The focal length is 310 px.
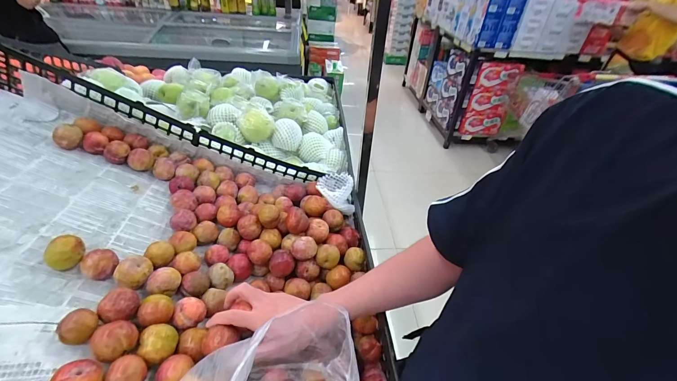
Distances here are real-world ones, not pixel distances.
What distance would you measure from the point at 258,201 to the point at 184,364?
0.358 m

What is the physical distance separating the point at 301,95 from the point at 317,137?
248mm

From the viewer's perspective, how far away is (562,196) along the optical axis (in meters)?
0.241

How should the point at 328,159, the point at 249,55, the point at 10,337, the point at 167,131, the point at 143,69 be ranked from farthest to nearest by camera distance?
the point at 249,55
the point at 143,69
the point at 328,159
the point at 167,131
the point at 10,337

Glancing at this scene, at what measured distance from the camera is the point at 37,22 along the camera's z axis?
5.973 feet

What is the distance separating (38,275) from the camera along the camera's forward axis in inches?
16.63

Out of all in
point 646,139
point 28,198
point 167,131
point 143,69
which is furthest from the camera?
point 143,69

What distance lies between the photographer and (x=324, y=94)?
119.1 cm

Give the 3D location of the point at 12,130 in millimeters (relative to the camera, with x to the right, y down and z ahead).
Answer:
(-577, -106, 554)

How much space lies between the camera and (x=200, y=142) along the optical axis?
68.8 centimetres

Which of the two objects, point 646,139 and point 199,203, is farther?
point 199,203

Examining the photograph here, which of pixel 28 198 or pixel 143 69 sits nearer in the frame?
pixel 28 198

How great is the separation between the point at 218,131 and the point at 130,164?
21.8cm

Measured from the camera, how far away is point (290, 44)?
8.407ft

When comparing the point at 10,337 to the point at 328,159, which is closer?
the point at 10,337

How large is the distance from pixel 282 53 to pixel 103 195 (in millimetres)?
1974

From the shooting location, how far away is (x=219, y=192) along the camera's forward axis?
67.5 cm

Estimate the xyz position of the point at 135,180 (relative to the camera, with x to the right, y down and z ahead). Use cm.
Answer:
(-39.8, -2.0, 61.3)

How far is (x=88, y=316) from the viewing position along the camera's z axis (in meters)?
0.387

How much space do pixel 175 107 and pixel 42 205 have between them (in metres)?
0.438

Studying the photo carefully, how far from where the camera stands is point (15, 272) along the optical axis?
41.0 centimetres

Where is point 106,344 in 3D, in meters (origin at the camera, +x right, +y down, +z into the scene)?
(-0.280, 0.186, 0.377)

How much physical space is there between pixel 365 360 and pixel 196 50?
2.501 meters
